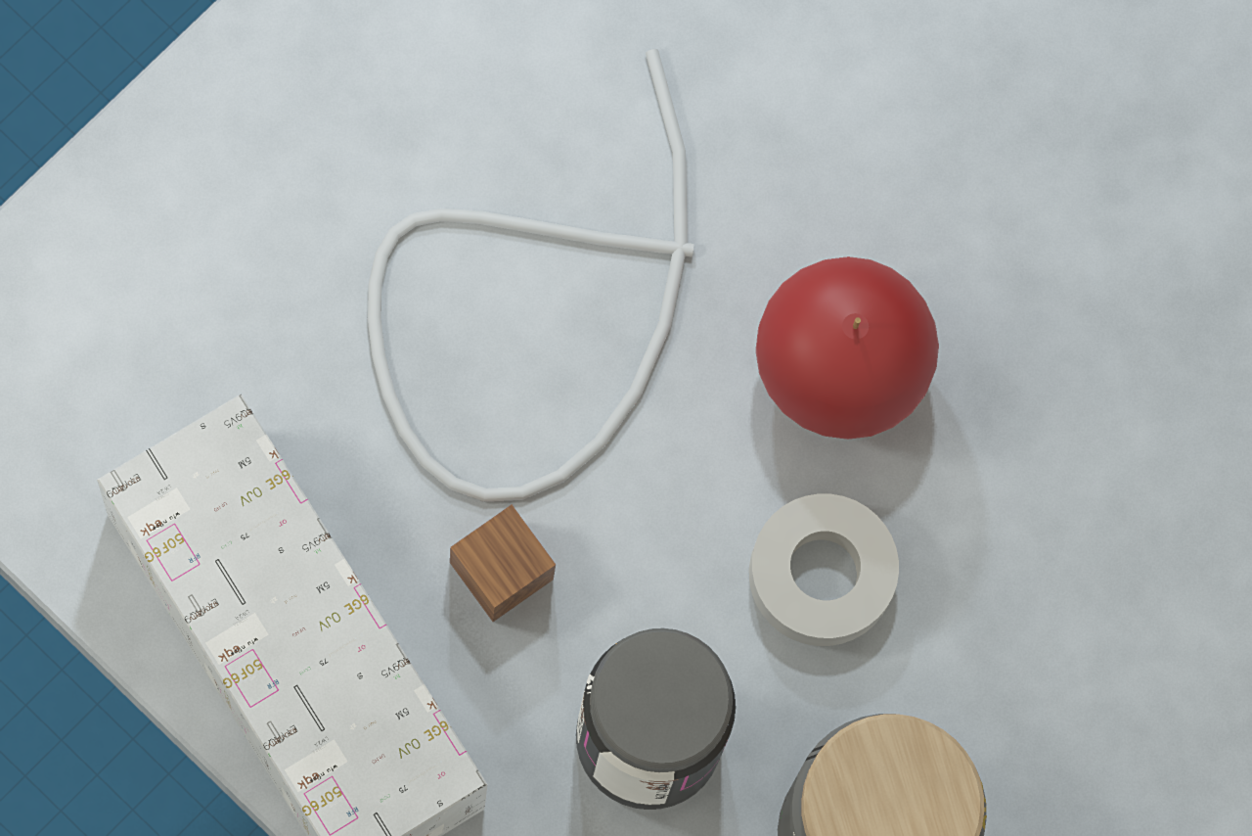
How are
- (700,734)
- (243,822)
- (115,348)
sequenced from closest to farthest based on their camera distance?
(700,734) → (115,348) → (243,822)

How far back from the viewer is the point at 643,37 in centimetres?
205.0

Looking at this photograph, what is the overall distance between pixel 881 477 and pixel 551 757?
7.84 inches

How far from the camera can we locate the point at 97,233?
2014 millimetres

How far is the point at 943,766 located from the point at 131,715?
0.985 metres

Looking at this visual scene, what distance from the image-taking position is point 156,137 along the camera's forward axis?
202.6 centimetres

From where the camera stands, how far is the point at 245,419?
192.3 centimetres

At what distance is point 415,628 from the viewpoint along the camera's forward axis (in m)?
1.978

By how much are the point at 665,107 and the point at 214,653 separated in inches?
13.52

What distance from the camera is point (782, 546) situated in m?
1.975

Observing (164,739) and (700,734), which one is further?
(164,739)

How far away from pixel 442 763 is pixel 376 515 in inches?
5.79

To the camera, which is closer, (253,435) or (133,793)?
(253,435)

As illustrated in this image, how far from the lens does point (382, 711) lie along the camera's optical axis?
1.896 meters

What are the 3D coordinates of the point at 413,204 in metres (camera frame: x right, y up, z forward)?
(-0.098, 0.099, 2.025)

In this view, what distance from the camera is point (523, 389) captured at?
200.7cm

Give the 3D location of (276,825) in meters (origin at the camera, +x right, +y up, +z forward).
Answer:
(-0.156, -0.181, 1.953)
